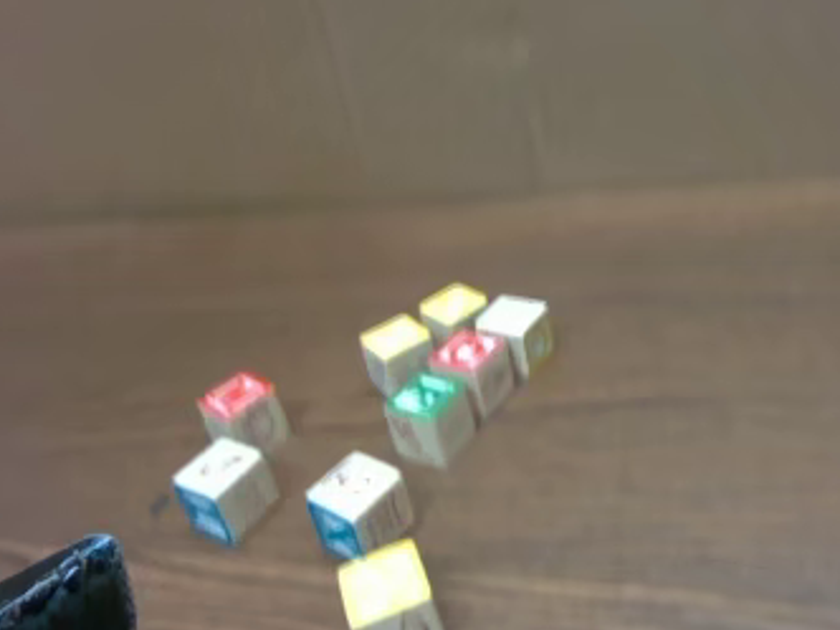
Working leftmost-first in the camera view, which should be grasped before the other, the white block at [228, 492] or the cube at [395, 628]? -> The white block.
If you nudge a selection box from the white block at [228, 492] to the cube at [395, 628] on this image using arrow keys, do you press left or right? -> Right.
